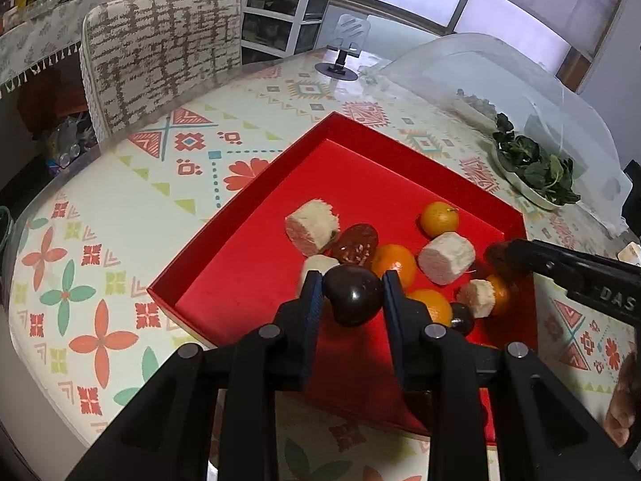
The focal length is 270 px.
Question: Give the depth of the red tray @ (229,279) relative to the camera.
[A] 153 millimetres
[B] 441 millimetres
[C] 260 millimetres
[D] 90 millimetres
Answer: [A]

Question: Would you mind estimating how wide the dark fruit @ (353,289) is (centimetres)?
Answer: 2.3 centimetres

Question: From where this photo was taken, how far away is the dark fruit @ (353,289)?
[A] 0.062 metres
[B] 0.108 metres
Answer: [B]

